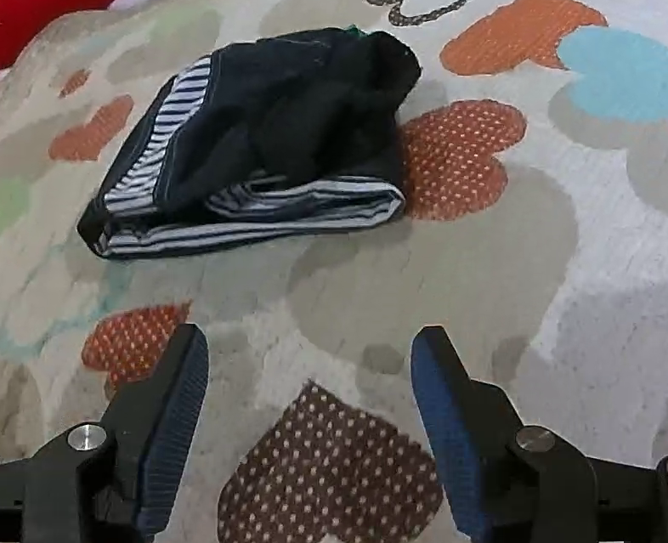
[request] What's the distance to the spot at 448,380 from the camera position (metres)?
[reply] 0.100 metres or so.
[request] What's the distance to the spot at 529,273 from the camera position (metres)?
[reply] 0.206 metres or so.
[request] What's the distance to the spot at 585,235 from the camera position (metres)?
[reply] 0.207 metres or so.
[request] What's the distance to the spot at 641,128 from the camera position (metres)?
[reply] 0.230 metres or so.
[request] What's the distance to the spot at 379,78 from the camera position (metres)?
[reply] 0.252 metres or so.
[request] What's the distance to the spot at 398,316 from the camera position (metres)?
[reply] 0.213 metres or so.
